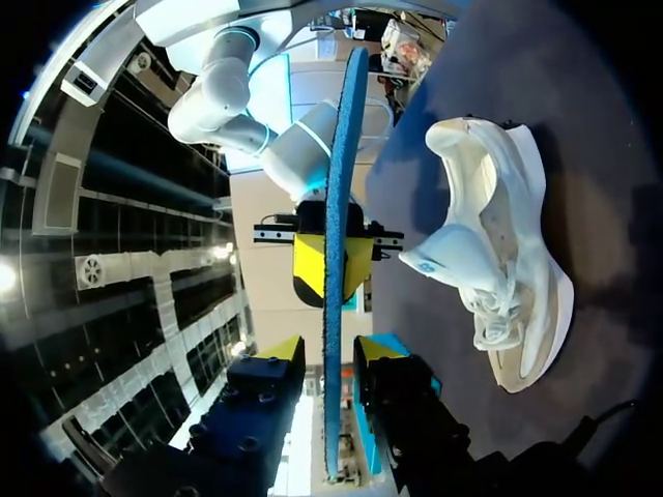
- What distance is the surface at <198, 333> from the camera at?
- I'd say 5.00 meters.
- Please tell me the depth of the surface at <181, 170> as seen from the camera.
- The camera is 4.42 meters from the surface at <181, 170>.
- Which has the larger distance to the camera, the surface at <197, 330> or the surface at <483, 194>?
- Farther: the surface at <197, 330>
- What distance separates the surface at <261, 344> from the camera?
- I'd say 2.55 meters.
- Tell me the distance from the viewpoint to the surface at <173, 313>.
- Roughly 4.24 meters from the viewpoint.
